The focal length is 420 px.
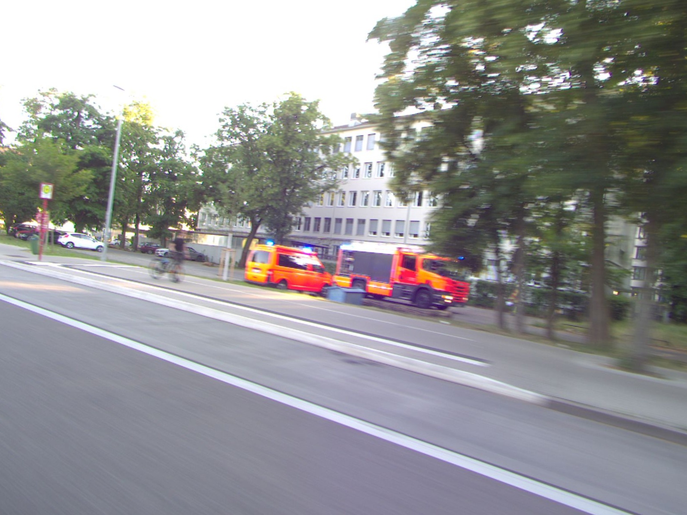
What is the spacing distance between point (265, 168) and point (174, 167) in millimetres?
20906

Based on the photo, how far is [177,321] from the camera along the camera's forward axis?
28.8ft

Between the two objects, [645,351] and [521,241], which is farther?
[521,241]

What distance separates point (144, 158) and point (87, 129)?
15024mm

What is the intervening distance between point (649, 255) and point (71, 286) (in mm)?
14685

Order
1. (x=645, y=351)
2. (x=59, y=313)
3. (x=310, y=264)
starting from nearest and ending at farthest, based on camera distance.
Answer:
(x=59, y=313), (x=645, y=351), (x=310, y=264)

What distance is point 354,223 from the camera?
49.9 metres

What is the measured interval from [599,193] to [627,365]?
3487 mm

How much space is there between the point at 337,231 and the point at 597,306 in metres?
40.6

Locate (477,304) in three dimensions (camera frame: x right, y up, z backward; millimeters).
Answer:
(9359, -3134, -29497)

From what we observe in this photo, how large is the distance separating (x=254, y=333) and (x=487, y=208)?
27.1 ft

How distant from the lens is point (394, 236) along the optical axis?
46.2 m

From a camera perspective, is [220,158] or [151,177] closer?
[220,158]

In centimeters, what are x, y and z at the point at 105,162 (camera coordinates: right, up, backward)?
(-2201, 840, -3964)

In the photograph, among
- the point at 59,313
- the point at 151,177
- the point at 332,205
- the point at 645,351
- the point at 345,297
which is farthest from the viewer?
the point at 151,177

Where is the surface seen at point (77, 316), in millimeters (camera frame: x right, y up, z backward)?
(-4898, -1056, -7832)

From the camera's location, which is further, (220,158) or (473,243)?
(220,158)

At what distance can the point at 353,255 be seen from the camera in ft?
85.1

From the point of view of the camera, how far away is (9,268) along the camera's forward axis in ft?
50.9

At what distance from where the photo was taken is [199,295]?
12.0 meters

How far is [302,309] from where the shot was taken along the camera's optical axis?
11766 millimetres

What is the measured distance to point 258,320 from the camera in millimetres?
9357

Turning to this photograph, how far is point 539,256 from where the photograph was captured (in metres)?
29.8
